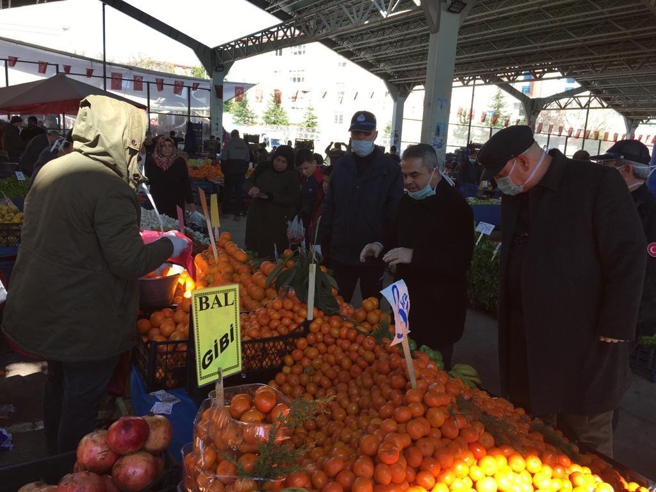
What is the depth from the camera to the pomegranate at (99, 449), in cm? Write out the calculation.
Edge pixels: (98, 429), (98, 473)
Physical span parallel to the image plane: about 13.1 cm
Span in the image = 473 - 429 = 44 px
Focal length: about 480 px
Distance = focal length * physical span / span in the image = 480 * 13.1 / 44 = 142.9 cm
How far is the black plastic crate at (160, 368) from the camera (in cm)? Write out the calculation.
Edge pixels: (133, 362), (187, 362)
Physical span parallel to the image plane: about 22.7 cm
Span in the image = 187 - 133 = 54 px
Distance = focal length * physical span / span in the image = 480 * 22.7 / 54 = 201.8 cm
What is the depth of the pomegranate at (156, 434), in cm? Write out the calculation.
Edge pixels: (157, 415), (157, 453)
Physical span parallel to the image plane: about 12.1 cm
Span in the image = 453 - 415 = 38 px
Distance = focal length * physical span / span in the image = 480 * 12.1 / 38 = 152.8 cm
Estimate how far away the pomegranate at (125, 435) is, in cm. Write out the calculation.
Edge pixels: (106, 435), (149, 435)
Physical span parallel to the image plane: about 12.8 cm
Span in the image = 149 - 106 = 43 px
Distance = focal length * physical span / span in the image = 480 * 12.8 / 43 = 142.9 cm
